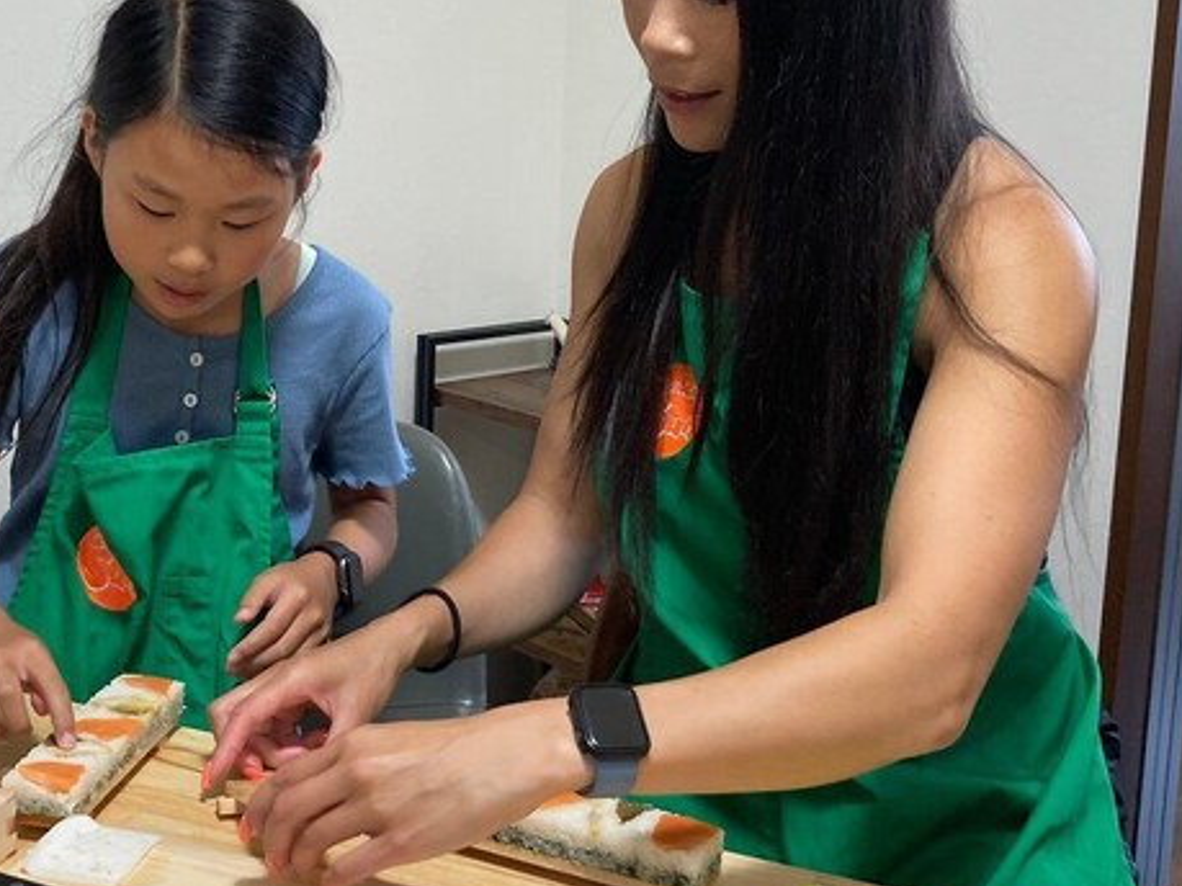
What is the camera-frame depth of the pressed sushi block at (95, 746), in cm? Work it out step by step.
Edge pixels: (19, 820), (171, 679)
Real span parallel to the image plane ≈ 15.4 cm
Span in the image = √((171 − 19)² + (820 − 679)²) = 207 px
Focal length ≈ 1600 px
Distance from the camera = focal length × real span / span in the image = 1600 × 15.4 / 207 = 119.0 cm
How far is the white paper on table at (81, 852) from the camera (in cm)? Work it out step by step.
Edge pixels: (20, 867), (158, 837)
Real span parallel to the image plane ≈ 9.4 cm
Span in the image = √((158 − 20)² + (867 − 837)²) = 141 px
Distance from the camera = focal length × real span / span in the image = 1600 × 9.4 / 141 = 106.7 cm
